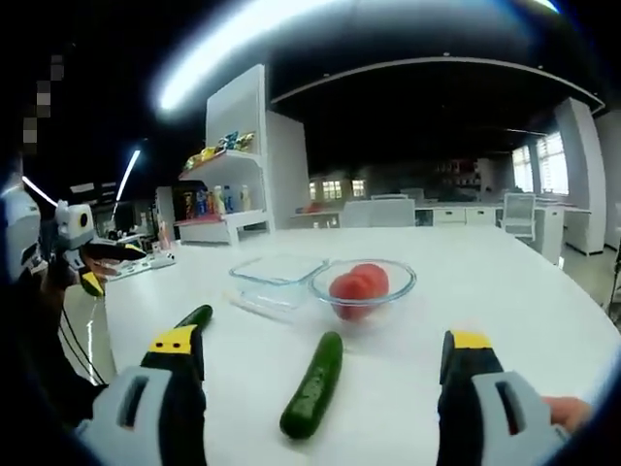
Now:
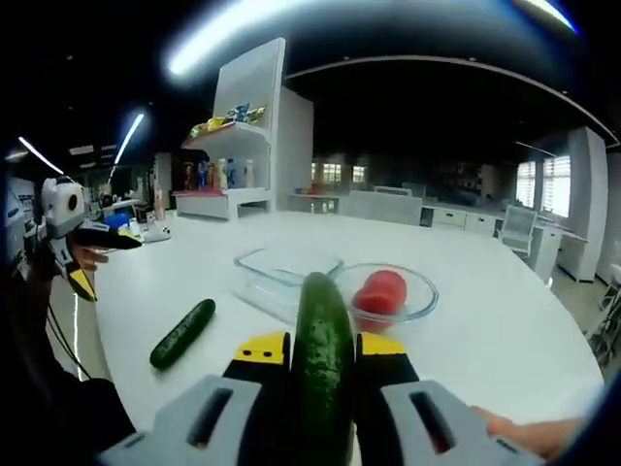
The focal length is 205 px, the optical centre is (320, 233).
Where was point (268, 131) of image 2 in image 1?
[258, 156]
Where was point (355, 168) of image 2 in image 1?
[354, 182]
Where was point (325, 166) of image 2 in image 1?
[324, 184]
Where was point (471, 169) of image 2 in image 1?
[465, 165]
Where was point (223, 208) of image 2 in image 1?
[224, 232]
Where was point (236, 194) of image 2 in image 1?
[234, 218]
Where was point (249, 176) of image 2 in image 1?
[246, 200]
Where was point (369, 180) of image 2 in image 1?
[369, 192]
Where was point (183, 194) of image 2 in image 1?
[185, 223]
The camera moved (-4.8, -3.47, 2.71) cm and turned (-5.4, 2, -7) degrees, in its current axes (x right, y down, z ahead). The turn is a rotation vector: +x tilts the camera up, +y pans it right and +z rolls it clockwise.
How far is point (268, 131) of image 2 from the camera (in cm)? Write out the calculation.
Same point in image 1: (258, 156)
Lens distortion: too large to triangulate
Depth by eye ≈ 116.5 cm
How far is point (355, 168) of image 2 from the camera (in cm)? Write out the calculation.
Same point in image 1: (354, 182)
Lens distortion: small
With the camera's turn undone = (354, 182) rotated by (5.4, -2, 7) degrees = (355, 166)
Parallax in y = 166 - 168 = -2 px, too small to triangulate
Depth by eye ≈ 386.4 cm
